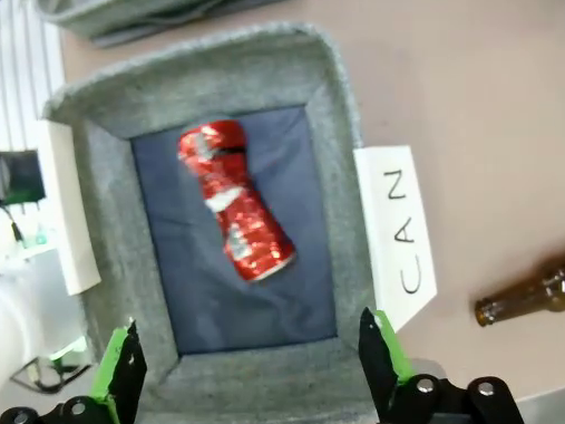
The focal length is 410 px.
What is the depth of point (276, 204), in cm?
35.3
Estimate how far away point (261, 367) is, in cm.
36.5
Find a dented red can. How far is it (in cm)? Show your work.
Location: (235, 214)
Edges: (203, 124), (268, 274)
Span in pixels = sqrt((268 - 203)^2 + (274 - 124)^2) = 163 px
Real span: about 13.7 cm
Depth = focal length * real span / span in pixels = 410 * 13.7 / 163 = 34.5 cm
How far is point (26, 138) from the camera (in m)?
0.552
